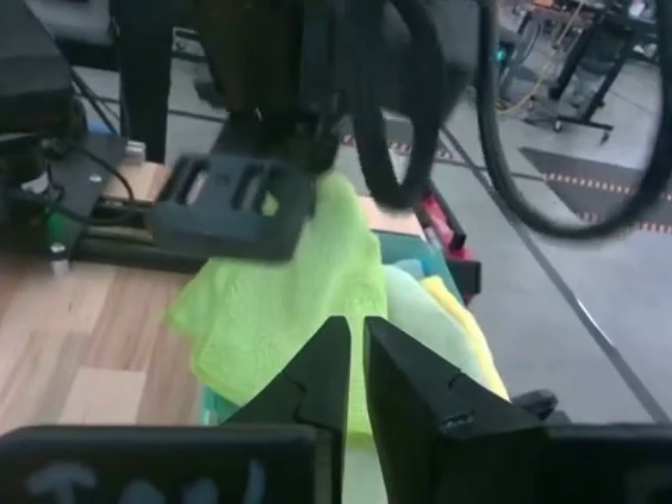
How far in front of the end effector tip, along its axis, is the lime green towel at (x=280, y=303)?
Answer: ~157 mm
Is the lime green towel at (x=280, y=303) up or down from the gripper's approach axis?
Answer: down
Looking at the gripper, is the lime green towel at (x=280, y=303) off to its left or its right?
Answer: left
